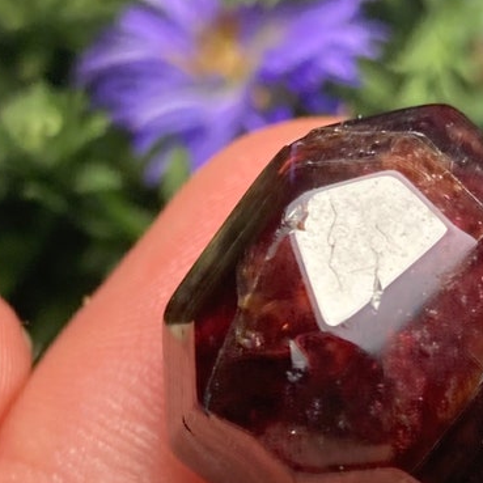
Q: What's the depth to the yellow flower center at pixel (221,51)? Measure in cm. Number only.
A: 16.4
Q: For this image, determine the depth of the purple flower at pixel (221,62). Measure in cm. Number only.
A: 16.4
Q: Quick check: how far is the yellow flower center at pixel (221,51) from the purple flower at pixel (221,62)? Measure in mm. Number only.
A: 1
